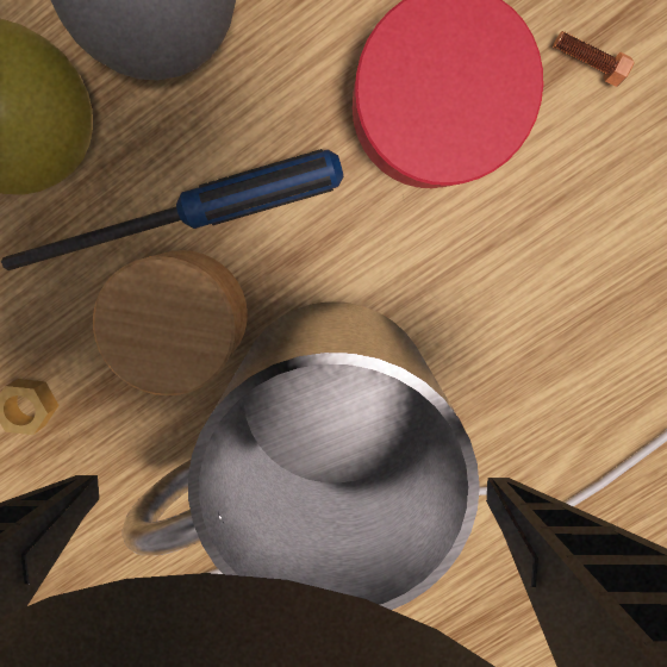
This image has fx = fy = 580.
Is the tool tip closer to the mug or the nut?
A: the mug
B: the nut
A
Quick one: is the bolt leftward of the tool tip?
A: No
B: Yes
A
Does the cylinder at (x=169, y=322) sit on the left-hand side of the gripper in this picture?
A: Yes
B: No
A
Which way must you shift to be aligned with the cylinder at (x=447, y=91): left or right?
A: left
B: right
B
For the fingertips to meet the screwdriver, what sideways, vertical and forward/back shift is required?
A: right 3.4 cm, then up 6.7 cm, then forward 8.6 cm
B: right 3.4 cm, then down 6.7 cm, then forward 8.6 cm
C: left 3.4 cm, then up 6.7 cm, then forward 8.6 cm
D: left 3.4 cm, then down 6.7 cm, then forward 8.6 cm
C
